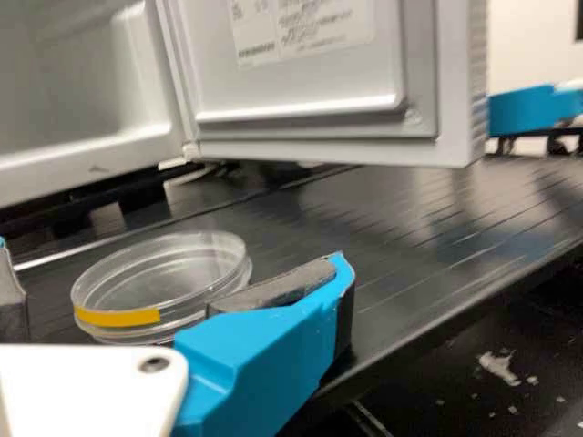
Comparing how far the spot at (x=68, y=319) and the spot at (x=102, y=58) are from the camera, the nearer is the spot at (x=68, y=319).
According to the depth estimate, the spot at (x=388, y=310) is 19.4 cm from the camera.
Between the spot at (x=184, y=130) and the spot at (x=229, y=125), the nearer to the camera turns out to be the spot at (x=229, y=125).
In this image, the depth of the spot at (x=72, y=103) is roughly 58.5 cm.
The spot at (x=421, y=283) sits 21.3 cm from the camera.
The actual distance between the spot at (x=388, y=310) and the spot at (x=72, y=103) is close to 56.5 cm.
